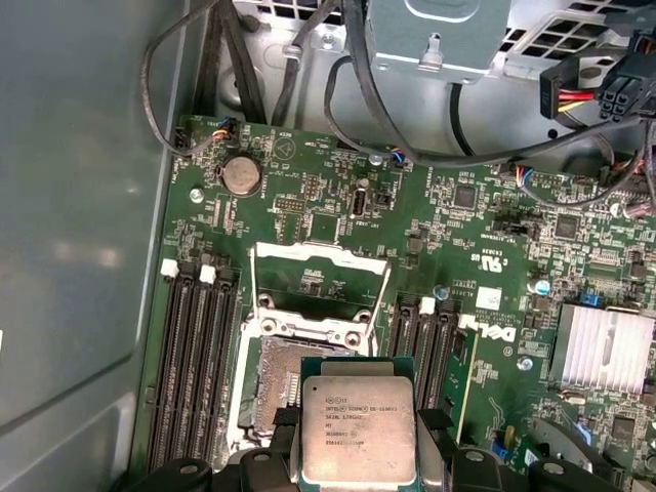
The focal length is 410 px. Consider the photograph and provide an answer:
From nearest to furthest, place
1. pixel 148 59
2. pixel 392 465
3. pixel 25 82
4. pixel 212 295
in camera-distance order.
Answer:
pixel 25 82 → pixel 392 465 → pixel 148 59 → pixel 212 295

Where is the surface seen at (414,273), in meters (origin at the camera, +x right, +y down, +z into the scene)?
(0.048, 0.012, 0.223)

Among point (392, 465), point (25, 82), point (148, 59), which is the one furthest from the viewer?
point (148, 59)

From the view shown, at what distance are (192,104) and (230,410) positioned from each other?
0.579 ft

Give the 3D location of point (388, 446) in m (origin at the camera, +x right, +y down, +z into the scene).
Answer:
(0.022, 0.069, 0.143)

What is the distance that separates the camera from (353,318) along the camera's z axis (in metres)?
0.22

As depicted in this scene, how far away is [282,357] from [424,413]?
10.4 cm

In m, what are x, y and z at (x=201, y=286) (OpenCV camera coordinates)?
(-0.069, 0.019, 0.220)

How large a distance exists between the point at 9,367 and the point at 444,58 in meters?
0.18

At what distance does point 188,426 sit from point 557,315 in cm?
21.5

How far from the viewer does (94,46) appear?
146mm

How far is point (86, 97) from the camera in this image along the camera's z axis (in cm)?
14.6

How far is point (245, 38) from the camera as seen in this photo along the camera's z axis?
9.36 inches

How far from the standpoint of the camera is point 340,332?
0.22 meters

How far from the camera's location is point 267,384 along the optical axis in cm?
22.4

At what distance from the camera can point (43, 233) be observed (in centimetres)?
13.6

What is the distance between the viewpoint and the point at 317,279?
0.22 meters

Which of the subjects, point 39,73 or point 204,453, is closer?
point 39,73

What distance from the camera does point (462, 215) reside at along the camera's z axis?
0.729 ft

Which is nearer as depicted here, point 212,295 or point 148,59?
point 148,59

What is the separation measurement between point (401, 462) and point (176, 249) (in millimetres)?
157

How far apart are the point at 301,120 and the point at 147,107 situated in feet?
0.28

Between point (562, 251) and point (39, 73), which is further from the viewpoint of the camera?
point (562, 251)
